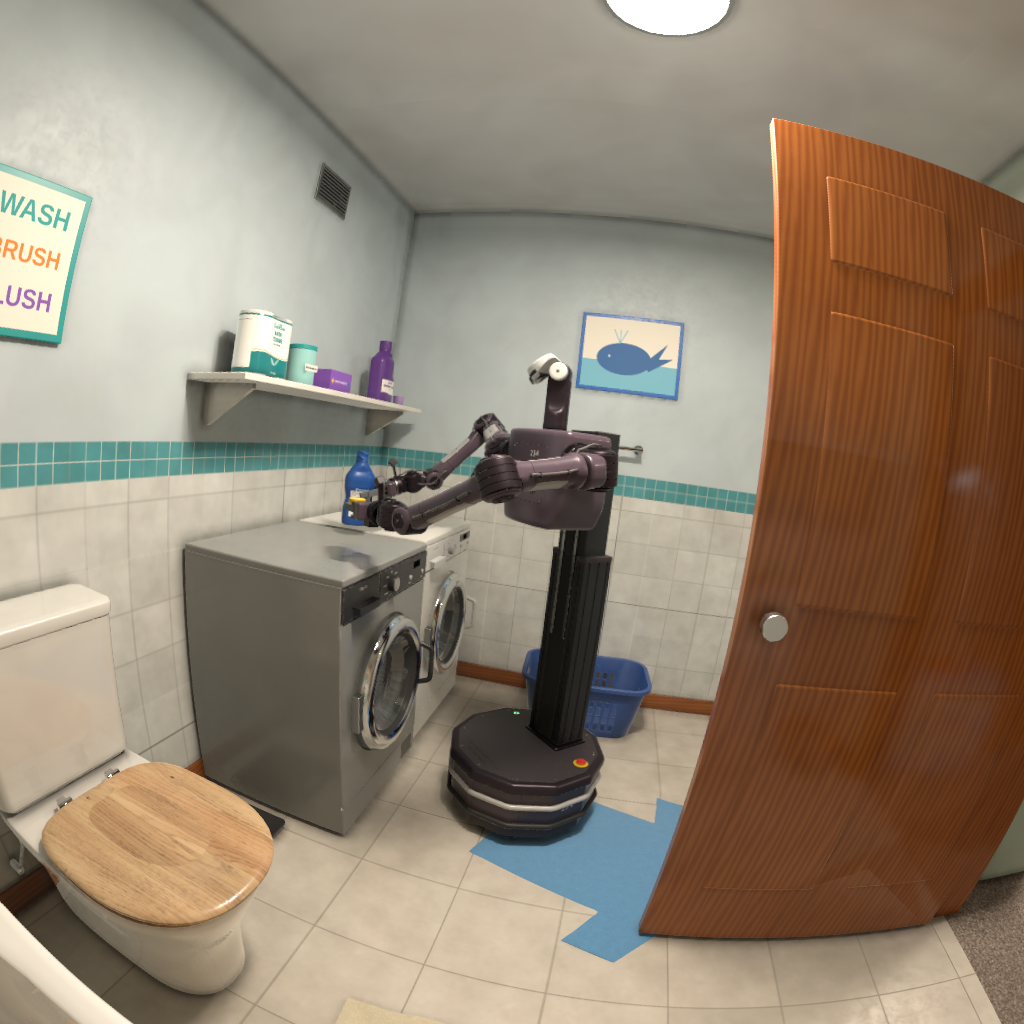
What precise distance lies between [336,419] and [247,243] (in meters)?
0.91

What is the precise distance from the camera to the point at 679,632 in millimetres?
2453

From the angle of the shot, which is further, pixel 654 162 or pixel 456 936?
pixel 654 162

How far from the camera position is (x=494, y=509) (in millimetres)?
2580

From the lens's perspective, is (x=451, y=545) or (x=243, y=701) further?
(x=451, y=545)

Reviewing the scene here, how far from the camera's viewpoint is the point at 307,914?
102.1 centimetres

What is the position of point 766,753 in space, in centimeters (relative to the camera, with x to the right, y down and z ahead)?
(54.8, 52.0, 96.4)

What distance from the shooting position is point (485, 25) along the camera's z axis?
1044 millimetres

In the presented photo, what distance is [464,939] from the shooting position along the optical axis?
1.04 metres

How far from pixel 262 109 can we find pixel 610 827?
105.36 inches

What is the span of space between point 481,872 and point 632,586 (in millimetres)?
1525

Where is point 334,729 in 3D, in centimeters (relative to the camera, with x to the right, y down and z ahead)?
(-48.7, 59.7, 131.0)

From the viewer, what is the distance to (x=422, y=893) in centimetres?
118.6

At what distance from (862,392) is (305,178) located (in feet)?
6.22

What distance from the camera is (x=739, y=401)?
2.29m

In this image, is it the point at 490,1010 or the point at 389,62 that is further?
the point at 389,62

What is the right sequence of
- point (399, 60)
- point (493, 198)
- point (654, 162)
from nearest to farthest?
point (399, 60) → point (654, 162) → point (493, 198)

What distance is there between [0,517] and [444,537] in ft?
5.14

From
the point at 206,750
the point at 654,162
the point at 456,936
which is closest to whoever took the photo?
the point at 456,936

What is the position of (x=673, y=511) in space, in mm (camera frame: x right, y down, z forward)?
(760, -2, 2406)

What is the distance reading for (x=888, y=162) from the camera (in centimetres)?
77.7

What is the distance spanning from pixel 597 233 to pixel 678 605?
73.68 inches

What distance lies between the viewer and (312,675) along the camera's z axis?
130.4cm
